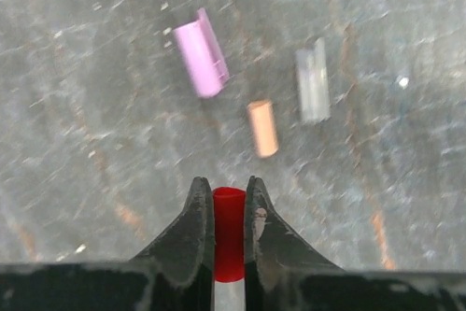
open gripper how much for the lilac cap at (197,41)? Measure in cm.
2.0 cm
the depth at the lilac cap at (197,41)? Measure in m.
0.208 m
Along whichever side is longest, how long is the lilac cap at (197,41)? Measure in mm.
39 mm
